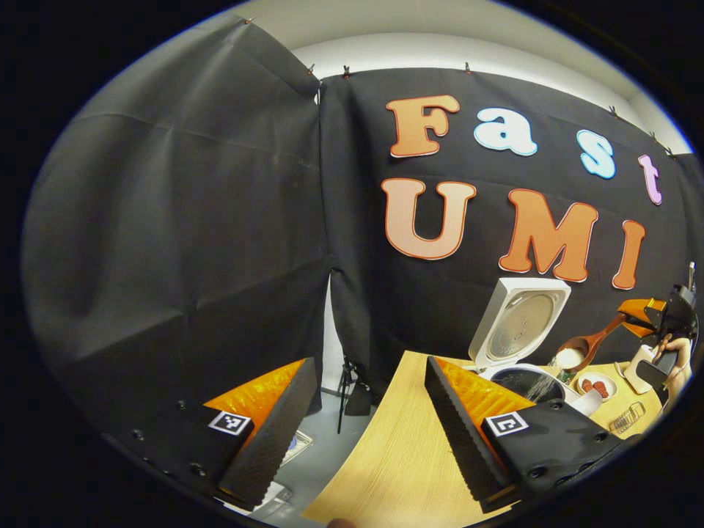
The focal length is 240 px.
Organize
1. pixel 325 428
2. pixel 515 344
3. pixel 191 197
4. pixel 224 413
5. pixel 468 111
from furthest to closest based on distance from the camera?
pixel 325 428
pixel 468 111
pixel 515 344
pixel 191 197
pixel 224 413

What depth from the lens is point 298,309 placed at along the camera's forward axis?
0.743 metres

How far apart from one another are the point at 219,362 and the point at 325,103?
1.140 meters

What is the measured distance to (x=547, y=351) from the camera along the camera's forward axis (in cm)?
59.1

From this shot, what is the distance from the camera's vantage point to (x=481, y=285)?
2.291 ft

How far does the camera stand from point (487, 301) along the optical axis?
69.3cm

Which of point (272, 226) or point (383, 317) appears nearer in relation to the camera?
point (272, 226)

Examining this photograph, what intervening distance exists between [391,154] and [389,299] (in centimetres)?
64.3

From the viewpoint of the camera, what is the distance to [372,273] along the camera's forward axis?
0.963 meters

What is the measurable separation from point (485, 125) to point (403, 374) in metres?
0.993

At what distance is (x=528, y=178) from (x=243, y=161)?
84.0 centimetres

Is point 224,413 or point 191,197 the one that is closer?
point 224,413

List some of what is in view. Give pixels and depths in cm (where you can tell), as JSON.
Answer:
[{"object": "white rice cooker", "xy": [514, 375], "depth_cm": 39.6}, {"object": "wire rack", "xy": [624, 420]}, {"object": "wooden table", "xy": [390, 462]}, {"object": "wooden spoon", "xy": [578, 351]}]

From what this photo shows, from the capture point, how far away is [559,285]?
0.349 meters

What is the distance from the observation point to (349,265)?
954 millimetres

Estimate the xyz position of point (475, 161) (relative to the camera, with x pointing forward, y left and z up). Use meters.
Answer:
(0.624, -0.400, 0.388)

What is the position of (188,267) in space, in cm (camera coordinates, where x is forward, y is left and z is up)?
(36.6, 31.1, -0.6)

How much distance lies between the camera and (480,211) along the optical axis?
65.0 centimetres
